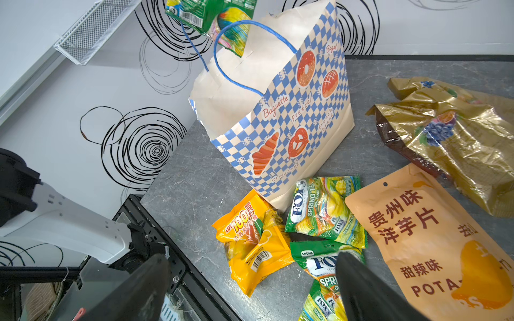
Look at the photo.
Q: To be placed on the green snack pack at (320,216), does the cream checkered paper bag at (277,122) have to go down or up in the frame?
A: down
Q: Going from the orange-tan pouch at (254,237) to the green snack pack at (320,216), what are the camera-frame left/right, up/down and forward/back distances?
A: 5.0 inches to the right, 1.8 inches up, 0.8 inches back
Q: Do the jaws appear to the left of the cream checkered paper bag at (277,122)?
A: yep
